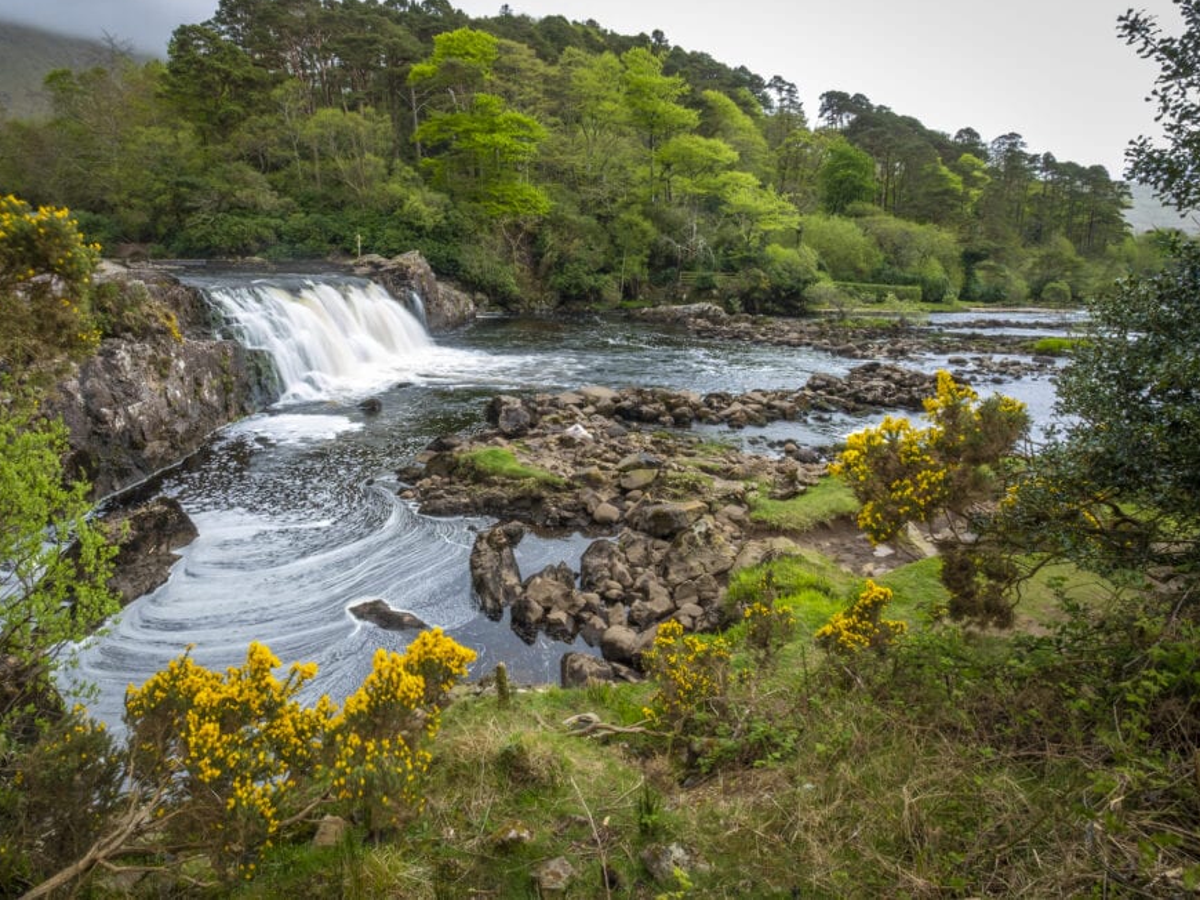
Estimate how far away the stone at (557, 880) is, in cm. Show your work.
Edges: (536, 889), (572, 865)
Physical size ≈ 25.5 cm
Apparent size = √((572 − 536)² + (889 − 865)²) = 43 px
Focal length ≈ 610 px
Distance = focal length × physical size ÷ apparent size = 610 × 25.5 ÷ 43 = 361.7 cm
